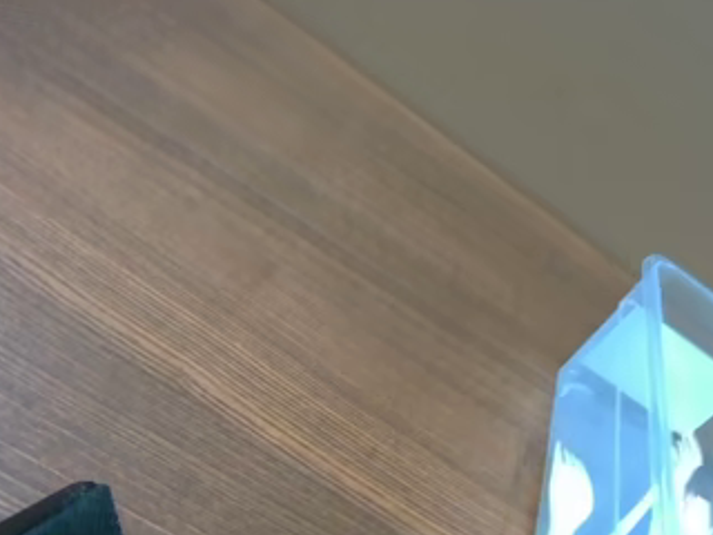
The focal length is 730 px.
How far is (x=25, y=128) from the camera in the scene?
1.195 ft

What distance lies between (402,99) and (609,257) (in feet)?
0.750

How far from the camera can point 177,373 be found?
30.7cm

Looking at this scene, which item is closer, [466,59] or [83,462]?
[83,462]

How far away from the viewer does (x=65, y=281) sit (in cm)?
31.2

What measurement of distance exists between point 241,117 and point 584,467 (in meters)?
0.294

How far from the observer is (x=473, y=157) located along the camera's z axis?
61.5 centimetres

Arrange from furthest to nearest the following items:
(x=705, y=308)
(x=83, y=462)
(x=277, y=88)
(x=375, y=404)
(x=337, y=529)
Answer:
(x=277, y=88), (x=705, y=308), (x=375, y=404), (x=337, y=529), (x=83, y=462)

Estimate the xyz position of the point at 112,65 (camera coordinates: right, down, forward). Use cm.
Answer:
(-13.6, -11.5, 43.6)

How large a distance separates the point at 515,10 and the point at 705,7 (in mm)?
142

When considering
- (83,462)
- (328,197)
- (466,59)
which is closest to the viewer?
(83,462)

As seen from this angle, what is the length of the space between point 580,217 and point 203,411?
1.380 ft

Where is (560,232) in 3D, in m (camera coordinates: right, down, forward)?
(0.175, -0.030, 0.600)

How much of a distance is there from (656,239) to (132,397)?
473 mm

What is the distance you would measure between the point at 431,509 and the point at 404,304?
131 mm

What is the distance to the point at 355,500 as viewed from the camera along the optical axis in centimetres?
30.4

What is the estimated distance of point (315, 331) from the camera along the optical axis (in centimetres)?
36.5

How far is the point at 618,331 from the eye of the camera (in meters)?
0.380

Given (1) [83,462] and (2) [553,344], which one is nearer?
(1) [83,462]

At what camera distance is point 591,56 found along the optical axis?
1.792ft

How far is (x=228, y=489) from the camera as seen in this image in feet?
0.922

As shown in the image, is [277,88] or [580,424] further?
[277,88]

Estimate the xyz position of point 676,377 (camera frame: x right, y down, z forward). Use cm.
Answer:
(20.2, 7.0, 43.3)
